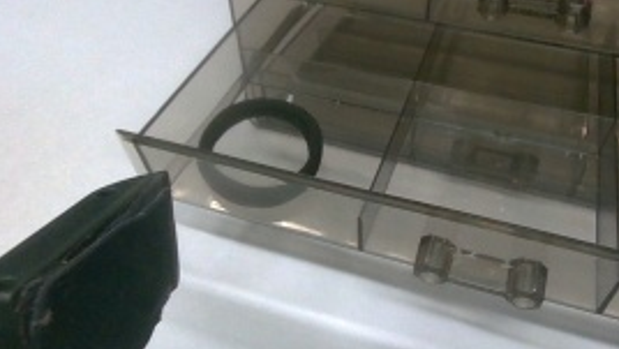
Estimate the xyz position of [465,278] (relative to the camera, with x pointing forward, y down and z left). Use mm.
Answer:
(131, 28, -42)

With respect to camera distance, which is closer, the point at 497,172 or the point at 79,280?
the point at 79,280

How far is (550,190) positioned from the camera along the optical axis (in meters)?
0.203

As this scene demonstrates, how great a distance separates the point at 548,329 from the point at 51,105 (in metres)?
0.258

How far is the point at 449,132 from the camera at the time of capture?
0.197 metres

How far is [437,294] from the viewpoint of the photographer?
179 millimetres

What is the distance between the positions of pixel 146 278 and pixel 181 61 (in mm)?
242

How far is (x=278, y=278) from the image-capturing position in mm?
190

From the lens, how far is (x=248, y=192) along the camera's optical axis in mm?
156

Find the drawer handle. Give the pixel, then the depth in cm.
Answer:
(481, 269), 13.2 cm

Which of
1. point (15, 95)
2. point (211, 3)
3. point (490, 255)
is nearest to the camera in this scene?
point (490, 255)

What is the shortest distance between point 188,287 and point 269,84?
89 mm

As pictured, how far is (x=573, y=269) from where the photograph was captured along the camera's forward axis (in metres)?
0.124

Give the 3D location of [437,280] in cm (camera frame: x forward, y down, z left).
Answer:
(13.3, 2.9, -3.5)

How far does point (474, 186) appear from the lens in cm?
21.5

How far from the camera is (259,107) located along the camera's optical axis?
0.669 feet

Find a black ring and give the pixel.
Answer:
(262, 153)

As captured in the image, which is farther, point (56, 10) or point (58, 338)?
point (56, 10)

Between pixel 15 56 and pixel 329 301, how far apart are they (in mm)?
251
